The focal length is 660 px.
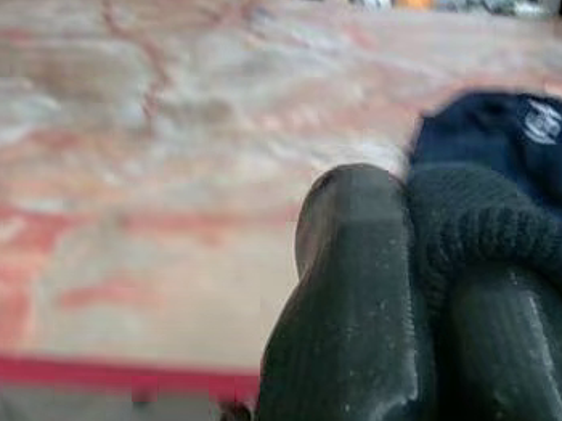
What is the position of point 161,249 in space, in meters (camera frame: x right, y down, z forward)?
(-0.069, 0.022, 0.397)

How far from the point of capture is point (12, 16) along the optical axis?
89.5 centimetres

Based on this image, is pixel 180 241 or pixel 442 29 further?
pixel 442 29

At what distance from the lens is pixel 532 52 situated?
79.2 centimetres

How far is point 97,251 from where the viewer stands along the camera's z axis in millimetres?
396

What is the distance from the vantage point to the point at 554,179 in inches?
14.03

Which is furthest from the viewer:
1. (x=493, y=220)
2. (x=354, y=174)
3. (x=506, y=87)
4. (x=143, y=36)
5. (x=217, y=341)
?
(x=143, y=36)

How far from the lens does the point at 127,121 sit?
0.567m

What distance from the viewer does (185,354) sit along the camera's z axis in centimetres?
32.1

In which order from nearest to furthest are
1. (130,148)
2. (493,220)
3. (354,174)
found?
(493,220)
(354,174)
(130,148)

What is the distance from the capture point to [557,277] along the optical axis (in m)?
0.064

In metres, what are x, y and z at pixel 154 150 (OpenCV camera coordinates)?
(-0.096, -0.047, 0.515)

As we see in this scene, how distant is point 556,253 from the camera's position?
0.064 m

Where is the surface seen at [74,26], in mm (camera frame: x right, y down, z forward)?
(-262, -236, 850)

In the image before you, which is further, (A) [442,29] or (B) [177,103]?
(A) [442,29]

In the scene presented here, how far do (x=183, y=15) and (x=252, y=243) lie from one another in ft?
1.966

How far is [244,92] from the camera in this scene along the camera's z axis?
63.5 cm

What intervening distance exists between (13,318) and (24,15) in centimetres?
67.5

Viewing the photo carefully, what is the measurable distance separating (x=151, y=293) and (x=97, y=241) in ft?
0.212

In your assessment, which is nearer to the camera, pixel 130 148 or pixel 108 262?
pixel 108 262

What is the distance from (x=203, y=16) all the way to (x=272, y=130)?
420 millimetres

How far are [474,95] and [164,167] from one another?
0.807ft

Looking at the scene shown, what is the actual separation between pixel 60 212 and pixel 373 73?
0.387 meters
